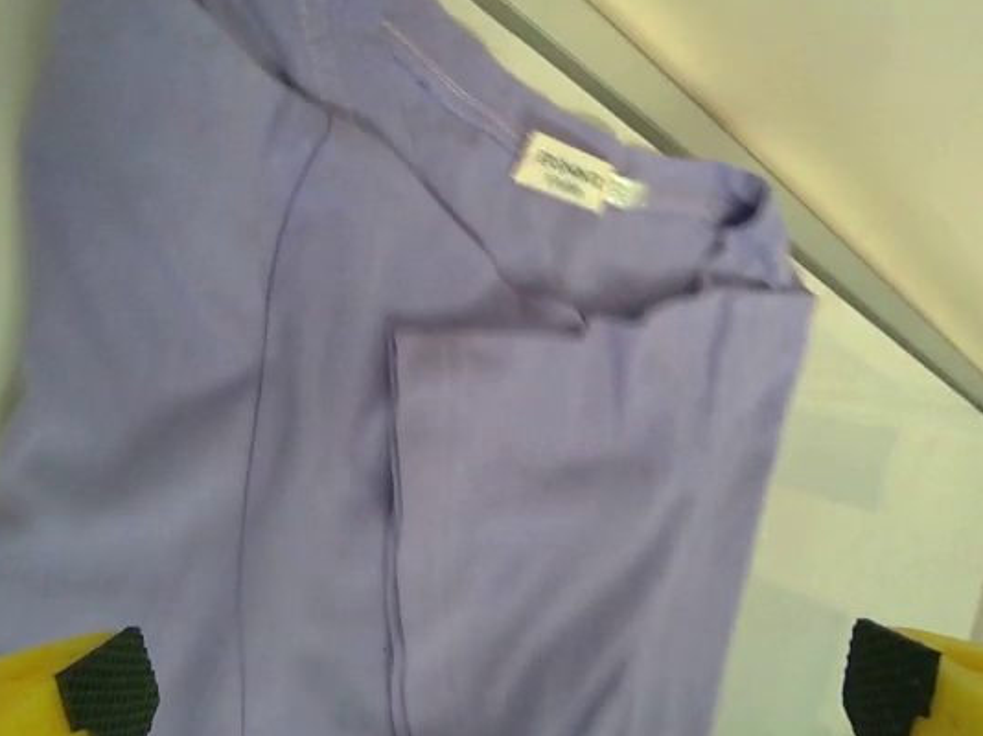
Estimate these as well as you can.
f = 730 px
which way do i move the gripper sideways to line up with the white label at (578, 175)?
Right

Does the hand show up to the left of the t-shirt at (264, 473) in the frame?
No

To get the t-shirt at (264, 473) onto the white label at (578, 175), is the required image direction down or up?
Up

